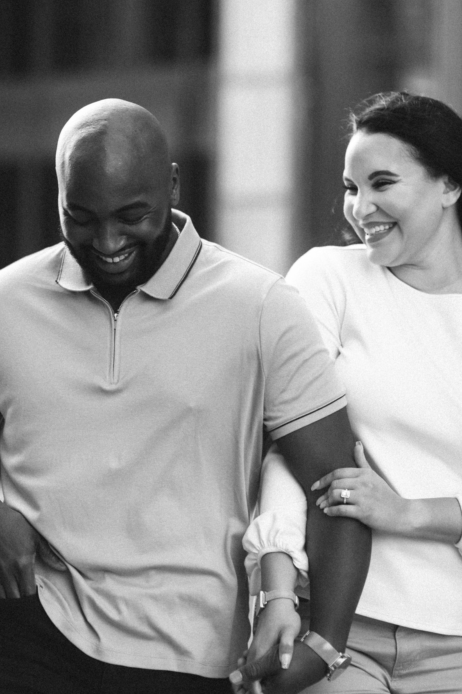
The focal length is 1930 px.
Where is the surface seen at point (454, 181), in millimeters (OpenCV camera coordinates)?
(414, -306, 3580)

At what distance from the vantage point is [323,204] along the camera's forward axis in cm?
1085

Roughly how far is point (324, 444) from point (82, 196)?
59cm

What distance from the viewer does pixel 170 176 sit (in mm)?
3163

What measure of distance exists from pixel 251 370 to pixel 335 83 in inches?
309

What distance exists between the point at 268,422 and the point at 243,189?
26.3 ft

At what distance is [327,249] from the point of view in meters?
3.60

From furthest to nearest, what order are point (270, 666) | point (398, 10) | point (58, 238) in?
1. point (58, 238)
2. point (398, 10)
3. point (270, 666)

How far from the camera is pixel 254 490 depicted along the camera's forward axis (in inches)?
130

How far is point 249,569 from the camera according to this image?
10.5 ft

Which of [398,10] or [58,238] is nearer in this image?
[398,10]

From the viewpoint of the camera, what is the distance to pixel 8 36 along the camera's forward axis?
564 inches

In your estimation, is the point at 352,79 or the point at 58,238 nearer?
the point at 352,79

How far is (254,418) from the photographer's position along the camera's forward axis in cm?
324

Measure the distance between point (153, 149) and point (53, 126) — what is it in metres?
10.9

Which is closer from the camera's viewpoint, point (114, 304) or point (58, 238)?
point (114, 304)

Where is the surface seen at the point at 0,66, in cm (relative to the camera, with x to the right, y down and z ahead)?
(-173, -210, 1444)

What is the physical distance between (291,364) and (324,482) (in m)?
0.20

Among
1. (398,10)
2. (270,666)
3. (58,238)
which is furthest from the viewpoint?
(58,238)

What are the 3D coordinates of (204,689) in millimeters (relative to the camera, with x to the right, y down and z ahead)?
(-44, 572, 3246)

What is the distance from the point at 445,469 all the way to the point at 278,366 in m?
0.46

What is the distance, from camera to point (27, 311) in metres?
3.24

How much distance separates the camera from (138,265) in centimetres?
312
